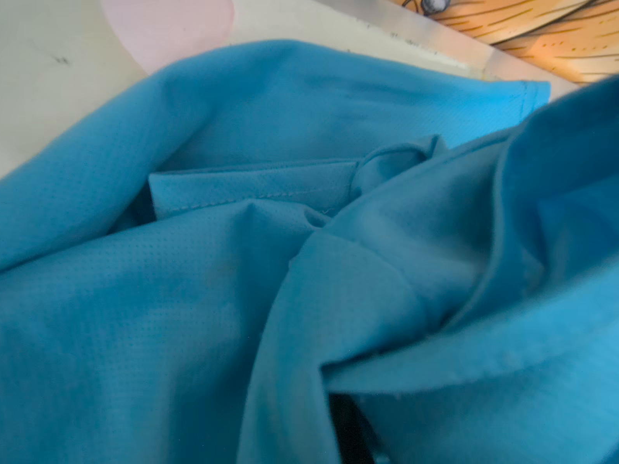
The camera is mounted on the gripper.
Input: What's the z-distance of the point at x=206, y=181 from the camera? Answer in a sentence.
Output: The point at x=206, y=181 has a depth from the camera of 9.1 cm.
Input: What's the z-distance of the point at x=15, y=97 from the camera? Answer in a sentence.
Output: The point at x=15, y=97 has a depth from the camera of 9.9 cm.
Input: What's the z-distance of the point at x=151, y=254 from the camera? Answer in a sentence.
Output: The point at x=151, y=254 has a depth from the camera of 8.1 cm.
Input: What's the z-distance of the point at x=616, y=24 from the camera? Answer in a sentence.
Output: The point at x=616, y=24 has a depth from the camera of 13.4 cm.
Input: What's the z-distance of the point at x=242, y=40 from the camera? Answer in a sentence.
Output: The point at x=242, y=40 has a depth from the camera of 11.3 cm.
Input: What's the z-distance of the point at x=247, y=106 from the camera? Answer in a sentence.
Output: The point at x=247, y=106 has a depth from the camera of 10.7 cm.
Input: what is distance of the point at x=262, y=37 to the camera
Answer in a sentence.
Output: The camera's distance to the point at x=262, y=37 comes out to 11.5 cm.
